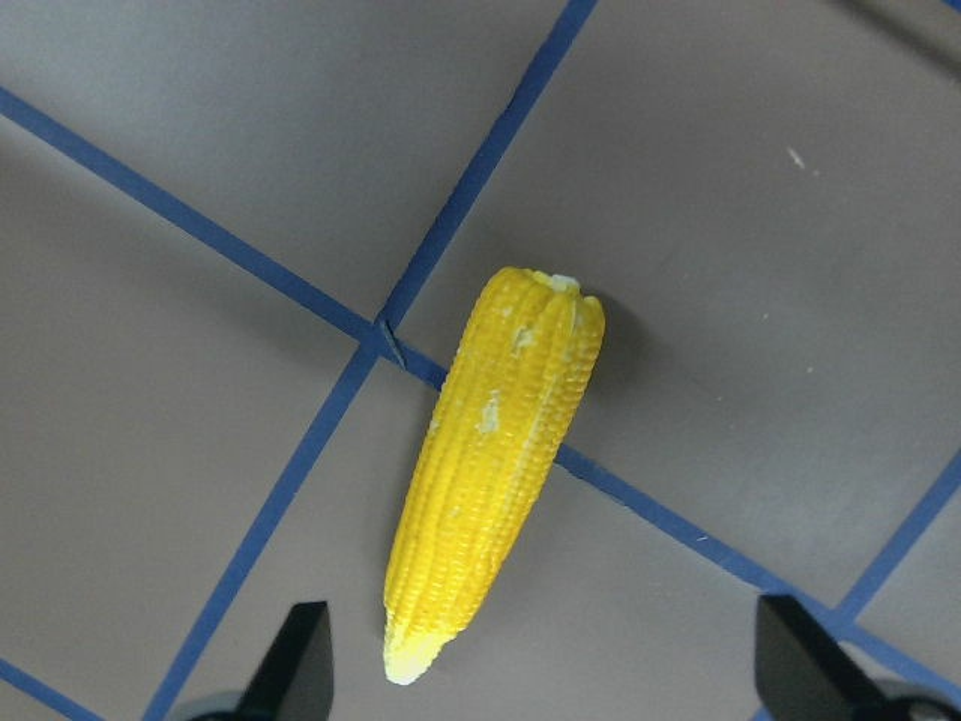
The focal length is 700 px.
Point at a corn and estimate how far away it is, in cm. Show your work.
Location: (529, 349)
Edges: (419, 456), (533, 499)
Size in pixels = sqrt((533 - 419)**2 + (499 - 456)**2) = 122 px
Actual size ~ 5.0 cm
Depth = focal length * actual size / size in pixels = 700 * 5.0 / 122 = 28.7 cm
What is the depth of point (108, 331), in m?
0.304
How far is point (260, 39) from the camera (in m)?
0.273
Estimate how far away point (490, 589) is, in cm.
32.2
